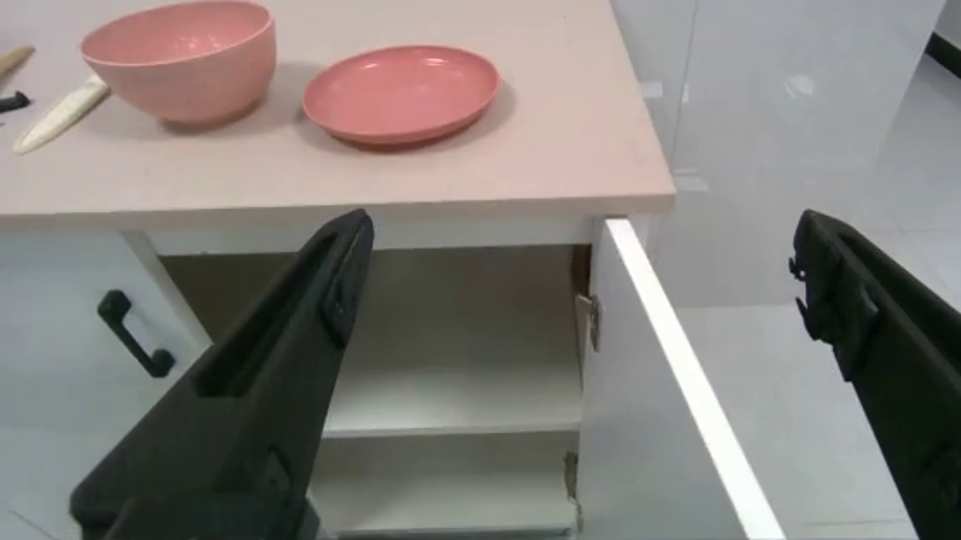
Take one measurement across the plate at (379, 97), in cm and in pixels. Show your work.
True size: about 16.2 cm
Edges: (304, 104), (498, 88)
Size in pixels = sqrt((498 - 304)^2 + (104 - 88)^2) = 195 px
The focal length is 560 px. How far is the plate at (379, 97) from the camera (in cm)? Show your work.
Depth = focal length * true size / size in pixels = 560 * 16.2 / 195 = 46.5 cm
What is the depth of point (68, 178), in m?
0.434
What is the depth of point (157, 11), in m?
0.492
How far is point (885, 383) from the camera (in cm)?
9.0
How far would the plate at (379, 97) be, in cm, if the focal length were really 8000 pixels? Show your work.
Depth = focal length * true size / size in pixels = 8000 * 16.2 / 195 = 664.6 cm
